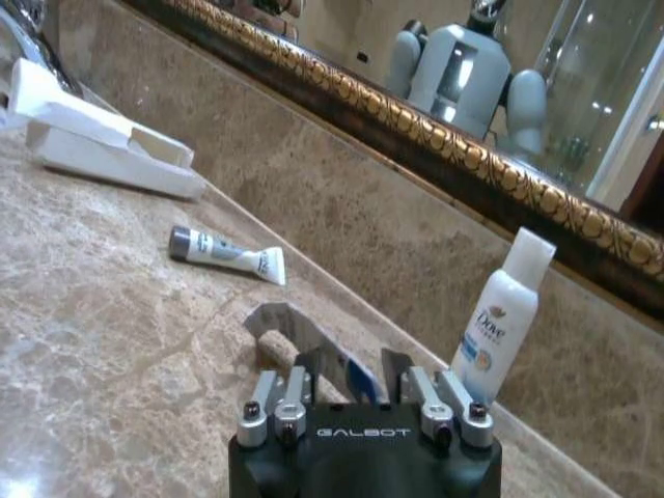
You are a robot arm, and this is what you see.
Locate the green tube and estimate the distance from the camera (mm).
No green tube in this image
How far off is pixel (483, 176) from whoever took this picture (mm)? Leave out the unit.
341
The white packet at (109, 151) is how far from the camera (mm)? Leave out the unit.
347
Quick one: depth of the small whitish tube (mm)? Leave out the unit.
318
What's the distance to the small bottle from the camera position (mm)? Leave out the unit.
252
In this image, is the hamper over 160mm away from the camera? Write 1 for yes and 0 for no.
Not visible
